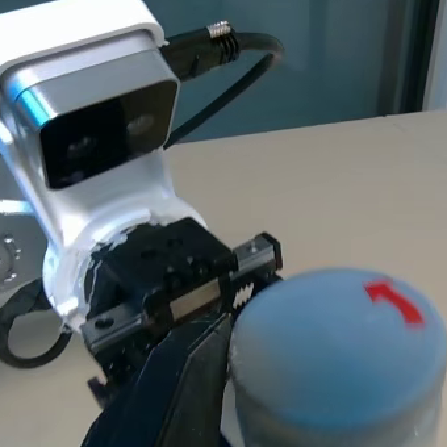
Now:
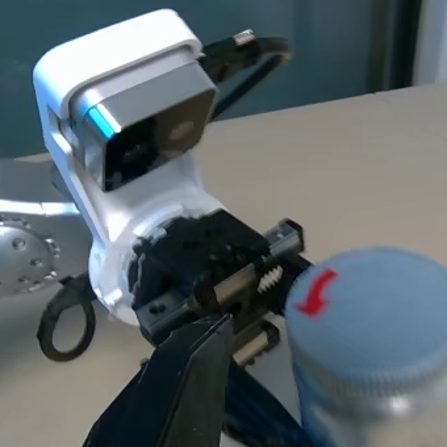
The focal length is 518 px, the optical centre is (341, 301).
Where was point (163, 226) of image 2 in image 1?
[126, 233]
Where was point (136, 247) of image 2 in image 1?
[94, 254]
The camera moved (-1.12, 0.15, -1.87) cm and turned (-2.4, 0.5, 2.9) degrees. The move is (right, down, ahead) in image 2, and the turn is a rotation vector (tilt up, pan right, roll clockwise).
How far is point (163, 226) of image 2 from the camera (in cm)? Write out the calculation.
Match in image 1: (126, 233)
Lens distortion: small
With the camera's turn undone = (126, 233) rotated by (2.4, -0.5, -2.9) degrees = (116, 222)
Shift in x = 116 − 163 = -47 px
Pixels from centre = 116 − 341 = -225 px
Depth = (focal length × move right − pixels from centre × move ahead) ÷ shift = (518 × (-1.12) − (-225) × (-1.87)) ÷ (-47) = (-580.16 − 420.75) ÷ (-47) = -1000.91 ÷ (-47) = 21.3 cm
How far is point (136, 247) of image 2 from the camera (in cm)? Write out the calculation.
Match in image 1: (94, 254)
Lens distortion: small
With the camera's turn undone = (94, 254) rotated by (2.4, -0.5, -2.9) degrees = (85, 245)
Shift in x = 85 − 136 = -51 px
Pixels from centre = 85 − 341 = -256 px
Depth = (focal length × move right − pixels from centre × move ahead) ÷ shift = (518 × (-1.12) − (-256) × (-1.87)) ÷ (-51) = (-580.16 − 478.72) ÷ (-51) = -1058.88 ÷ (-51) = 20.8 cm
